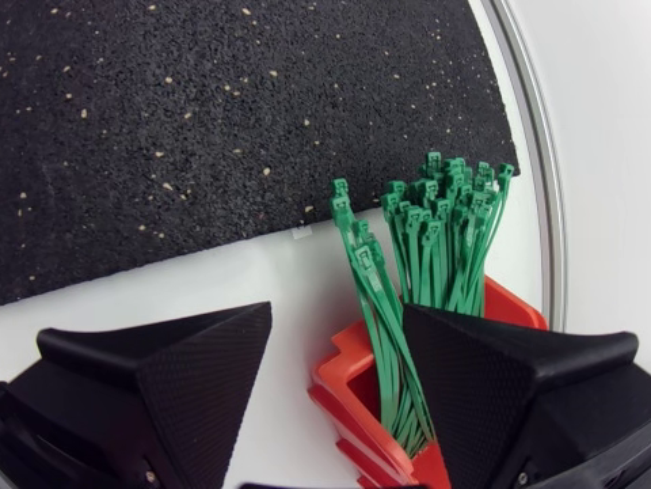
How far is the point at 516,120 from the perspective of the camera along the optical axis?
370 mm

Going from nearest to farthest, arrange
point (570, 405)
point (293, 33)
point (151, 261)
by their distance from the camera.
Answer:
1. point (570, 405)
2. point (151, 261)
3. point (293, 33)

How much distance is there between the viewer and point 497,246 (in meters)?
0.338

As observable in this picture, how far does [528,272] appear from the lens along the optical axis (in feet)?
1.274

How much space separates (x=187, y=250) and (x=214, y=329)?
11.5cm

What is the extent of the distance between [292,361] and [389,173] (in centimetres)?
16.6

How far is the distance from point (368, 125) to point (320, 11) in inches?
4.31

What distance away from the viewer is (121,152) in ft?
0.489

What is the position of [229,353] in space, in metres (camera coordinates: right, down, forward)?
(-0.028, 0.031, 0.082)

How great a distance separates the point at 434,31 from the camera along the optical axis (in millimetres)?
266

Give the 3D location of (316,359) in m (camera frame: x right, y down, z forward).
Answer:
(-0.008, 0.090, 0.230)

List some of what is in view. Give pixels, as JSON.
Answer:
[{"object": "cable ties", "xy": [425, 251]}, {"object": "red box", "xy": [353, 391]}]

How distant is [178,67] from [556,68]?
0.521 meters

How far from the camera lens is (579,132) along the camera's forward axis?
13.17 inches

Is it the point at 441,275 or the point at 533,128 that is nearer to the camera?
the point at 441,275

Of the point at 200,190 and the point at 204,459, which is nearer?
the point at 204,459

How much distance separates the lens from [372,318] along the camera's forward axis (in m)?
0.163

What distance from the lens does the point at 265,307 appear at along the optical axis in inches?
4.18
